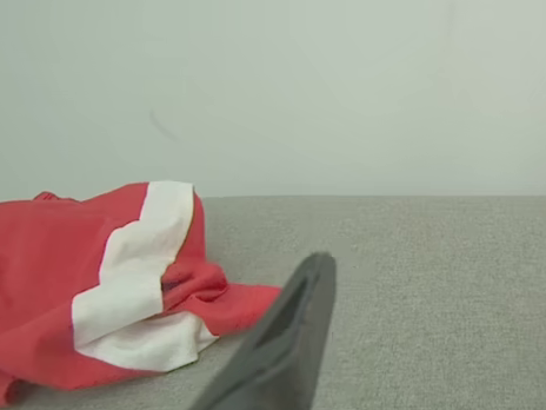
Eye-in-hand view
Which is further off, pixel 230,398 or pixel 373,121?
pixel 373,121
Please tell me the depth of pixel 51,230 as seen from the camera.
0.374 m
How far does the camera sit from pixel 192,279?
0.335 m
